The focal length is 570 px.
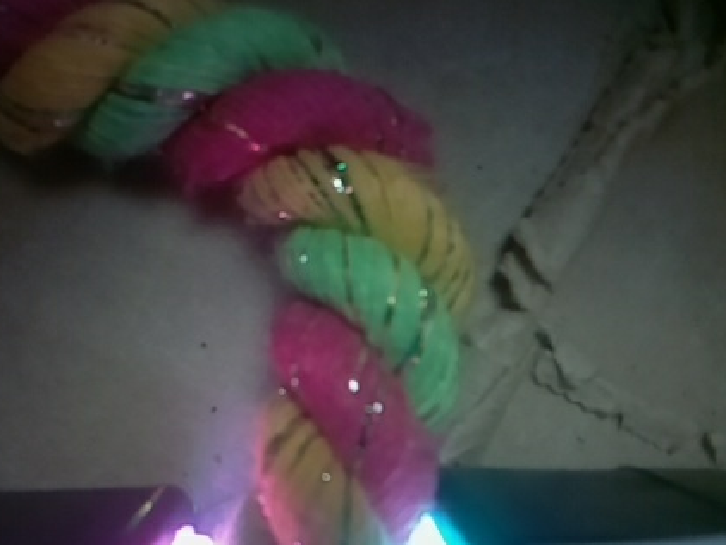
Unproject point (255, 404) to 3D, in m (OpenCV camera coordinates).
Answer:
(-0.012, 0.015, 0.063)

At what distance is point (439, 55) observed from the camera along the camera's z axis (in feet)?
0.243

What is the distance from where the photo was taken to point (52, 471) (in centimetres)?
5.8

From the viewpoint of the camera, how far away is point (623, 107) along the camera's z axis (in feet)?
0.254

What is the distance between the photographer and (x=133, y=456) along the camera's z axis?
6.0cm

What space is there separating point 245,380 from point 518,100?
0.048 meters

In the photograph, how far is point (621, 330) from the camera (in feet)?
0.235

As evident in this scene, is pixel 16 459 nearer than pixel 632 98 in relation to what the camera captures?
Yes

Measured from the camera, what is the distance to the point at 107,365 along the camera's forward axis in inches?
2.41

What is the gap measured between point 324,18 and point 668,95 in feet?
0.151

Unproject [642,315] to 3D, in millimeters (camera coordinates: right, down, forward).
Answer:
(34, 5, 73)

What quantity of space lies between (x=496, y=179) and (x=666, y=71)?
0.030m

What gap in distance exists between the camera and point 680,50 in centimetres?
8.1

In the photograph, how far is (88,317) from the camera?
0.204 ft

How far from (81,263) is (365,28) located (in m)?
0.045

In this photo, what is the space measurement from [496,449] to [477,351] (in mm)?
11

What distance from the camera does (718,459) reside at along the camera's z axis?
0.231 ft

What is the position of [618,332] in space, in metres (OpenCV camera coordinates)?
(0.031, 0.007, 0.072)
